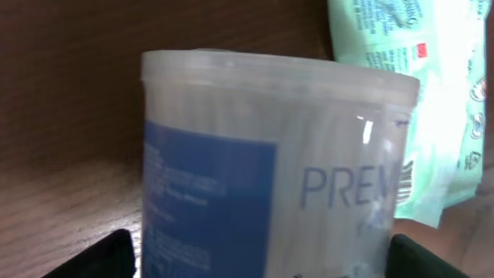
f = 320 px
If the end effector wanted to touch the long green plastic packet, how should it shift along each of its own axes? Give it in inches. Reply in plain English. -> To land the fingertips on the long green plastic packet, translate the gripper 2.1 in to the right, 2.5 in up and 2.1 in forward.
